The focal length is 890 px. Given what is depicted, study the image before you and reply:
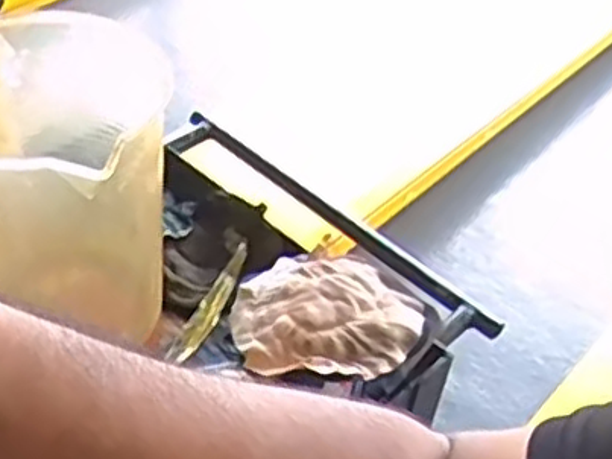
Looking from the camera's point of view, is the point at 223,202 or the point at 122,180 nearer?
the point at 122,180

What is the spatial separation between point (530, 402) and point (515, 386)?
44 mm

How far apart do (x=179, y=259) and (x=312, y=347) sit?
218 mm

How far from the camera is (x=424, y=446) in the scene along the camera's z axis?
0.36 metres

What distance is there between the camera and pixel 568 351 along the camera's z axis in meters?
2.04

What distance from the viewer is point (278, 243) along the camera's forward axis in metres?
0.89

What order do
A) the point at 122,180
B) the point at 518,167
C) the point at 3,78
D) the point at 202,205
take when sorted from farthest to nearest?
the point at 518,167, the point at 202,205, the point at 3,78, the point at 122,180

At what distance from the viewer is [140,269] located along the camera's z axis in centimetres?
78.2

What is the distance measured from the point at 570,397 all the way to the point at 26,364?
6.808 ft

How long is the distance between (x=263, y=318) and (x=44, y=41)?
0.29 metres

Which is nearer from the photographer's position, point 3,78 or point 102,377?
point 102,377

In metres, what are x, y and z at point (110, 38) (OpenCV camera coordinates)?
(-0.157, -0.152, 0.712)

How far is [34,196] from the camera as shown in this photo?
0.61 meters

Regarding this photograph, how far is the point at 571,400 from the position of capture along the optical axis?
218.8cm

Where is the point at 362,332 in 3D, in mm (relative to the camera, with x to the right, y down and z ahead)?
(46, 84, 735)

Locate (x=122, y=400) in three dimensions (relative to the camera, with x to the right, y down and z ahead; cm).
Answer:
(-5.8, 5.4, 27.9)

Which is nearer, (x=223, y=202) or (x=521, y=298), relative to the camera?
(x=223, y=202)

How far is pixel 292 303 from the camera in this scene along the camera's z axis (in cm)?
75.4

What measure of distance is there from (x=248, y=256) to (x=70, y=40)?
285mm

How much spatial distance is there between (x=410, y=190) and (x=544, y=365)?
517mm

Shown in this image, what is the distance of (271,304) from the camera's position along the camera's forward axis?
2.483 ft

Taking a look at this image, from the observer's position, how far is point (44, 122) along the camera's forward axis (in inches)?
31.17

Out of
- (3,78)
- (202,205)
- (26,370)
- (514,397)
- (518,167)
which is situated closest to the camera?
(26,370)
